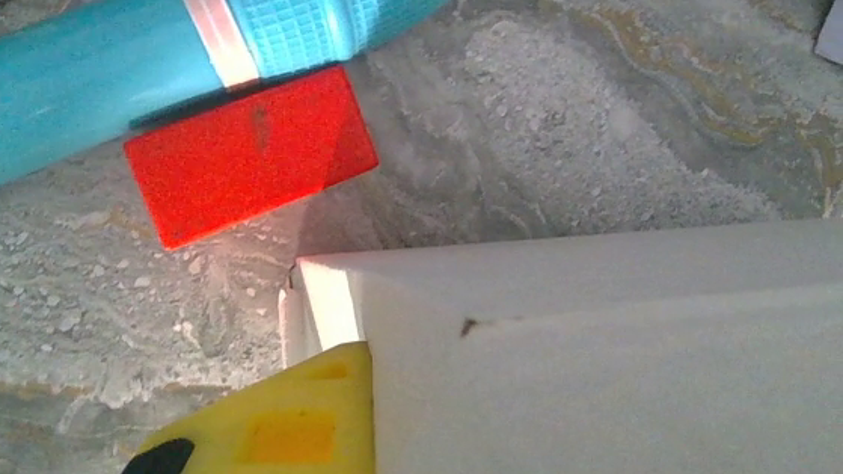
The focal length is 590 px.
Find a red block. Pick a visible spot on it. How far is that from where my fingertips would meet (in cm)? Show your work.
Where the fingertips would meet: at (376, 377), depth: about 9.3 cm
Red block: at (251, 151), depth: about 15.2 cm
Forward = object depth - fingertip depth = 15.2 - 9.3 = 5.9 cm
Right of the fingertips: about -3.1 cm
Down from the fingertips: about -3.6 cm
Straight-line distance = sqrt(forward^2 + right^2 + down^2) = sqrt(5.9^2 + (-3.1)^2 + (-3.6)^2) = 7.6 cm
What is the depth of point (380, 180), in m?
0.191
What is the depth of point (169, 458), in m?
0.060
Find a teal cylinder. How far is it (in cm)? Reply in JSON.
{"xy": [180, 50], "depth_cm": 14.1}
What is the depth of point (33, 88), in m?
0.137
